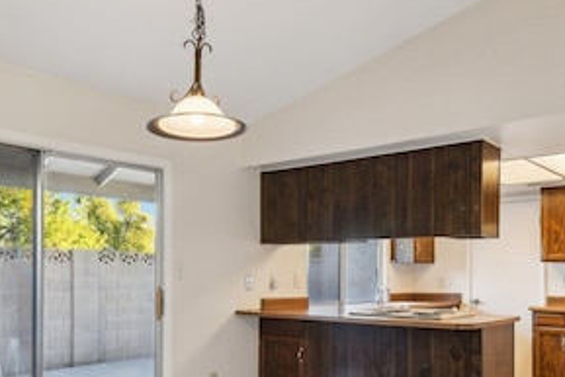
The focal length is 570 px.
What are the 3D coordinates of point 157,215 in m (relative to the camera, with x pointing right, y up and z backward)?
(-0.97, -0.23, -4.43)

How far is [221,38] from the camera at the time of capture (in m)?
3.80

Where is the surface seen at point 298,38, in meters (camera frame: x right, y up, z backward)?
(0.11, 0.97, -3.92)

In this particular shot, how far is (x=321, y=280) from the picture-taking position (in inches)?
234

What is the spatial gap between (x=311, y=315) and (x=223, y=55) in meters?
2.16

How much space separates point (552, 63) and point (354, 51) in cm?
134

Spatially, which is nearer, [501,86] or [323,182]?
[501,86]

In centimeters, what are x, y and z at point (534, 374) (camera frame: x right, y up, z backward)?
(258, -190, -554)

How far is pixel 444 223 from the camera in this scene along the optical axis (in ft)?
13.1

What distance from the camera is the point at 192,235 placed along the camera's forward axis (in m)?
4.59

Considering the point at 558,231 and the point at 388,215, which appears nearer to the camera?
the point at 388,215

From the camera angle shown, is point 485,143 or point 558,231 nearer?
point 485,143

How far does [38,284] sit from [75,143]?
97 centimetres

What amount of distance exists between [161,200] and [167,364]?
128 centimetres

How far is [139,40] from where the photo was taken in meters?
3.66

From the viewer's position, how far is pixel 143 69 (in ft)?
13.0

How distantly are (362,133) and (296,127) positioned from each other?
0.65 metres

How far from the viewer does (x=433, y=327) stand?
3862mm

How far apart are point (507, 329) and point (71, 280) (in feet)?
10.5

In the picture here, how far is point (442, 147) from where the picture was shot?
4.10 meters

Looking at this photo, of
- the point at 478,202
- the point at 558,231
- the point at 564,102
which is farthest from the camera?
the point at 558,231

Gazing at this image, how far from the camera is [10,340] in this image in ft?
11.6

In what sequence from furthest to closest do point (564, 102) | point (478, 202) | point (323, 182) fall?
point (323, 182) > point (478, 202) > point (564, 102)
